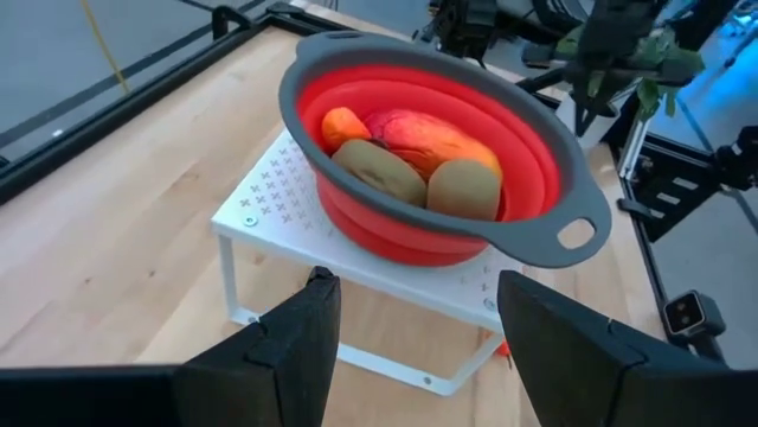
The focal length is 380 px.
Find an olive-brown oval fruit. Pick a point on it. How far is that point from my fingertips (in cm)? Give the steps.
Where the fingertips would meet: at (417, 284), depth: about 11.0 cm
Olive-brown oval fruit: at (464, 183), depth: about 23.3 cm
Forward = object depth - fingertip depth = 23.3 - 11.0 = 12.3 cm
Right of the fingertips: about 4.0 cm
Down from the fingertips: about -4.0 cm
Straight-line distance = sqrt(forward^2 + right^2 + down^2) = sqrt(12.3^2 + 4.0^2 + (-4.0)^2) = 13.5 cm
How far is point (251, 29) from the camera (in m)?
0.723
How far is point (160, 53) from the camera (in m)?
2.284
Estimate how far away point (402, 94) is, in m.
0.321
